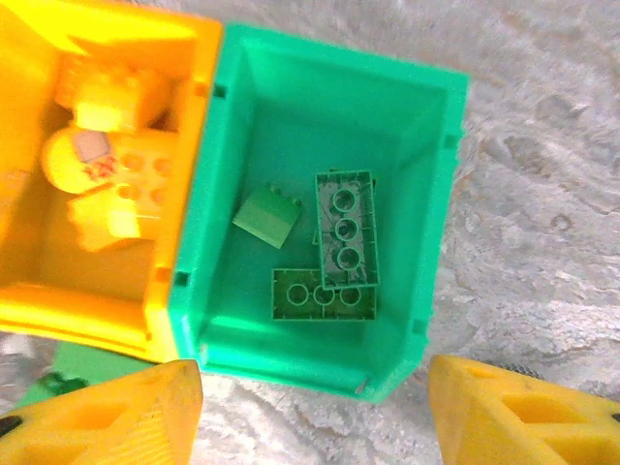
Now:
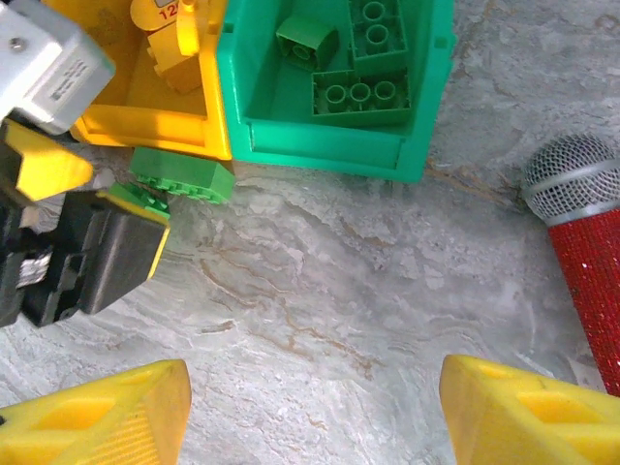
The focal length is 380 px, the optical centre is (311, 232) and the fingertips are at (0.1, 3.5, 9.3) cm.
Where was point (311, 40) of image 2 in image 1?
[273, 236]
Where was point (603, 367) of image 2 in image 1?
out of view
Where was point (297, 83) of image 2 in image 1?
[253, 255]
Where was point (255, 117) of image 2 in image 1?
[208, 326]
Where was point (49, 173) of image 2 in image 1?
out of view
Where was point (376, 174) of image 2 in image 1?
[336, 393]
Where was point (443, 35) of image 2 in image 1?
[421, 319]
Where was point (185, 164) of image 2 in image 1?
[125, 364]
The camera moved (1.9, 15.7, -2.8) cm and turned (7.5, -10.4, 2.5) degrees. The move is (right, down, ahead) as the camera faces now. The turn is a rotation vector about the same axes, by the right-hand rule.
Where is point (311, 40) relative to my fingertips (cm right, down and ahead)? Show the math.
Same point in image 1: (273, 236)
Lens distortion: small
Without the rotation = (273, 236) rotated by (-7.5, 10.4, -2.5) degrees = (344, 286)
Disparity in y = 286 - 40 = 246 px
Pixels from centre = 286 - 232 = 54 px
Depth = (focal length * move down - pixels from centre * move ahead) / disparity = (380 * 15.7 - 54 * (-2.8)) / 246 = (5966 - (-151.2)) / 246 = 6117.2 / 246 = 24.9 cm
Right of the camera ≈ 0.0 cm
Down from the camera ≈ -12.8 cm
Offset = (right, down, depth) - fingertips = (0.0, -12.8, 24.9) - (0.1, 3.5, 9.3) = (-0.1, -16.3, 15.6) cm
Between the fingers? no
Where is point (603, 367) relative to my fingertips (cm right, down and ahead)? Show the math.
Same point in image 1: out of view, so can't triangulate
Depth ≈ 20.0 cm
Right of the camera ≈ 15.6 cm
Down from the camera ≈ 7.2 cm
Offset = (right, down, depth) - fingertips = (15.6, 7.2, 20.0) - (0.1, 3.5, 9.3) = (15.5, 3.7, 10.7) cm
Between the fingers? no
